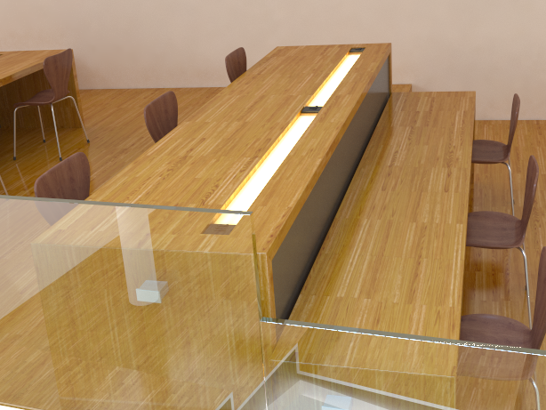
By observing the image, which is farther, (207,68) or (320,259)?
(207,68)

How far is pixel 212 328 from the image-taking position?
7.40 feet

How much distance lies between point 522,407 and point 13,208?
152cm

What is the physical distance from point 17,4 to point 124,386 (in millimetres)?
5657

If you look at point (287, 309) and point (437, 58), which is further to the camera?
point (437, 58)

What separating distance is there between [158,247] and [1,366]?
819 millimetres

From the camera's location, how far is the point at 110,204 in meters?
2.22

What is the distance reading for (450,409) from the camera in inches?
82.7

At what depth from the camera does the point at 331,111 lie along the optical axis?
143 inches

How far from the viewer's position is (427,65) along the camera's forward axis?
649cm

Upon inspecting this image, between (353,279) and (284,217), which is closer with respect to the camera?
(284,217)

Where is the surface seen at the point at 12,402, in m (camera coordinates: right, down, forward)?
(-0.88, 0.67, 2.65)

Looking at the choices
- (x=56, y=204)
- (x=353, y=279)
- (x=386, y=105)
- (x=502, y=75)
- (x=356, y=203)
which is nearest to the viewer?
(x=56, y=204)

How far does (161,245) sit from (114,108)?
4527mm

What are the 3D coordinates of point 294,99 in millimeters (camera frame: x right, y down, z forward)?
(106, -523, 3894)

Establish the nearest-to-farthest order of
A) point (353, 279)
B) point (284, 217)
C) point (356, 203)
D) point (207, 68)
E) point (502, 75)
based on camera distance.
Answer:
1. point (284, 217)
2. point (353, 279)
3. point (356, 203)
4. point (502, 75)
5. point (207, 68)

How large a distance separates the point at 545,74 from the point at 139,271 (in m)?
4.91

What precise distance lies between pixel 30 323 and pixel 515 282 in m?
2.42

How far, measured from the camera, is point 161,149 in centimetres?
325

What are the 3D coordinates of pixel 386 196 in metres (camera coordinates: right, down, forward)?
(0.49, -0.04, 3.45)

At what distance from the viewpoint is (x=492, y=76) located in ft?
21.0

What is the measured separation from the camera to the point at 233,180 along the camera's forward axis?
284 cm

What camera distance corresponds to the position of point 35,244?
7.74 feet
